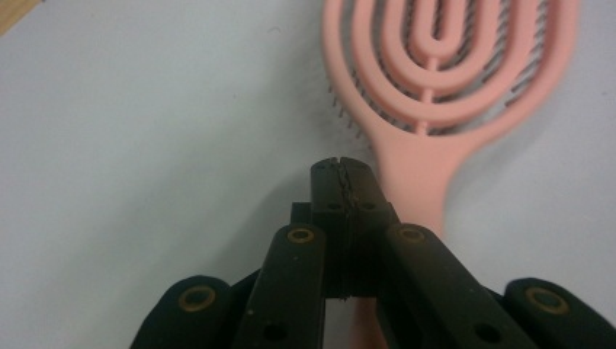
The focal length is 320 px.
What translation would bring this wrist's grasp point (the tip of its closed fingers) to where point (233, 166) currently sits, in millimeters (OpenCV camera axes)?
(-40, -11, 16)

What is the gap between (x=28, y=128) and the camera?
5.84 inches

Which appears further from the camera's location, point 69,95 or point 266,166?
point 69,95

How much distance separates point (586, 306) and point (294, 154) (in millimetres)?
95

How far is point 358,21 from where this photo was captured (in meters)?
0.093

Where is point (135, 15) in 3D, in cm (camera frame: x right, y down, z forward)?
(-8.5, -7.8, 15.4)

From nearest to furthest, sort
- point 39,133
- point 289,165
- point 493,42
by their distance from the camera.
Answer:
point 493,42 < point 289,165 < point 39,133

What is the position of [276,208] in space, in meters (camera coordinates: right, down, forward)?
(-0.012, 0.013, 0.123)

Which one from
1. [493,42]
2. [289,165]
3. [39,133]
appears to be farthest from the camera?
[39,133]

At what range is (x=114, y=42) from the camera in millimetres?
152

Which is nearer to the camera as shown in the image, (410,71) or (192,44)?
(410,71)

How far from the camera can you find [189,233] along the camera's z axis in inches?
4.96

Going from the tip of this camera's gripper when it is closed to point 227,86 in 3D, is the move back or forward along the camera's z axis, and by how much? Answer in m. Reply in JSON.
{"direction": "forward", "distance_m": 0.024}

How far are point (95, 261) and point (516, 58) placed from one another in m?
0.166

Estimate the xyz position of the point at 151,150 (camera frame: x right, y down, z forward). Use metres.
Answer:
(-0.068, -0.011, 0.137)

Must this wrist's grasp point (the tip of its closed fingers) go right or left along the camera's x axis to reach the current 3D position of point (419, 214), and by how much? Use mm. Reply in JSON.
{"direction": "right", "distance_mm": 22}

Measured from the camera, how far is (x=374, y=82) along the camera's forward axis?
0.297 ft

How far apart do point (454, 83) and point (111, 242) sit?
140 millimetres

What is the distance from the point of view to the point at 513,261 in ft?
0.354

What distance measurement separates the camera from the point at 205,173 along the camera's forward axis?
0.131 m

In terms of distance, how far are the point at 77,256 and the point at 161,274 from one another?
0.129 feet

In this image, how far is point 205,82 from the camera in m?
0.140

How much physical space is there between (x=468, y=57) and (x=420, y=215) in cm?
4.8

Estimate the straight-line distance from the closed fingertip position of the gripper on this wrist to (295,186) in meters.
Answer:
0.018

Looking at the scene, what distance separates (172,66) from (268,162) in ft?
0.218

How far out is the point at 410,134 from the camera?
91mm

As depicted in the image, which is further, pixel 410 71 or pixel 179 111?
pixel 179 111
